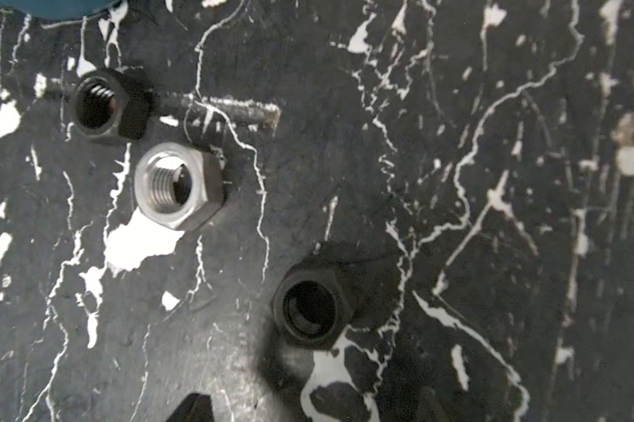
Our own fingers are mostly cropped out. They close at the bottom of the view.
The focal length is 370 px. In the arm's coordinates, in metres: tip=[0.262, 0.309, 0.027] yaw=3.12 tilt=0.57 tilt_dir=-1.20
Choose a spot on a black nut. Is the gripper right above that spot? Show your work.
Black nut: at (312, 304)
Spot straight below the gripper: (329, 389)
Gap right in the image: about -0.004 m
Gap up in the image: about 0.023 m
Image right, in the arm's axes = (cos(yaw), sin(yaw)) = (cos(3.12), sin(3.12)) = (-1.000, 0.022)
Image up, in the arm's axes = (-sin(yaw), cos(yaw)) = (-0.022, -1.000)
Move = gap right * image right + gap up * image up = -0.004 * (-1.000, 0.022) + 0.023 * (-0.022, -1.000) = (0.003, -0.023) m
Target = tip + move = (0.262, 0.309) + (0.003, -0.023) = (0.265, 0.286) m
Distance to move = sqrt(0.003^2 + (-0.023)^2) = 0.023 m
Lined up (within 0.02 m)? 0.023 >= 0.02, so no
